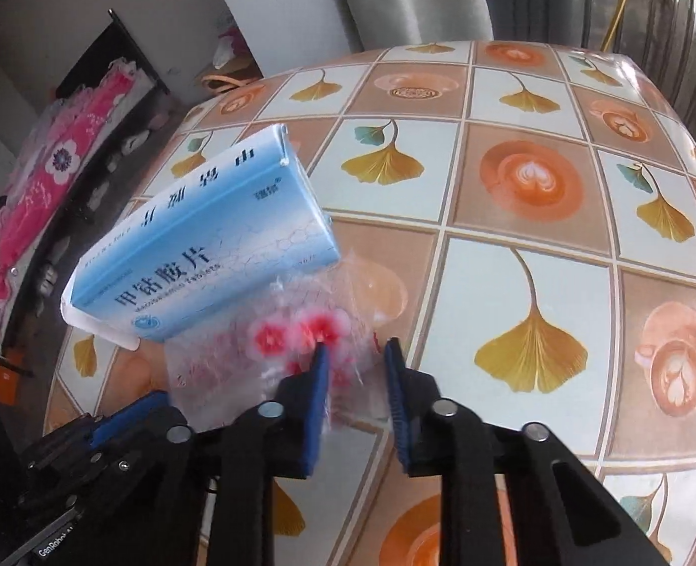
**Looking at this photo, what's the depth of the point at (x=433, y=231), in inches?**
6.2 inches

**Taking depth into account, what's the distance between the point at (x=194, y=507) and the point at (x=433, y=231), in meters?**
0.155 meters

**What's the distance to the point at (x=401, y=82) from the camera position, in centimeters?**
23.5 centimeters

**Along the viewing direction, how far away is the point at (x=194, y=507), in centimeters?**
5.1 centimeters

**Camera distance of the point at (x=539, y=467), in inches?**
2.1 inches

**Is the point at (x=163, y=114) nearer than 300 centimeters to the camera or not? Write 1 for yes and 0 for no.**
1

